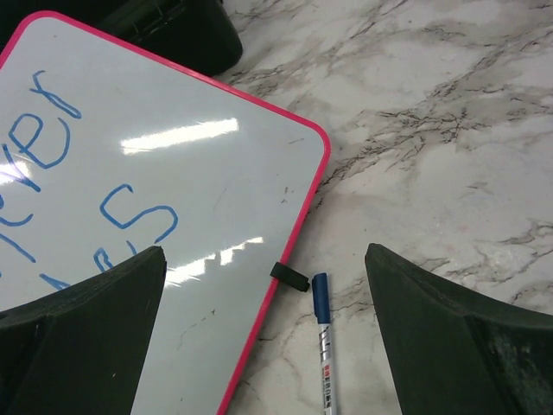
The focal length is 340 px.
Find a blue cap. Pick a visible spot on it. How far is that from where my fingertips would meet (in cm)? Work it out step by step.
Where the fingertips would meet: pixel (264, 254), depth ≈ 14.9 cm
Blue cap: pixel (320, 284), depth ≈ 29.2 cm
Forward = object depth - fingertip depth = 29.2 - 14.9 = 14.3 cm
Right of the fingertips ≈ 4.2 cm
Down from the fingertips ≈ 4.5 cm
Straight-line distance = sqrt(forward^2 + right^2 + down^2) = sqrt(14.3^2 + 4.2^2 + 4.5^2) = 15.6 cm
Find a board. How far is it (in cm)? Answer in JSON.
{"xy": [131, 153], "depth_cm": 29.1}
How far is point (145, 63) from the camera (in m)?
0.302
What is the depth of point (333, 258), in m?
0.304
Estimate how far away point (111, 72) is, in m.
0.299
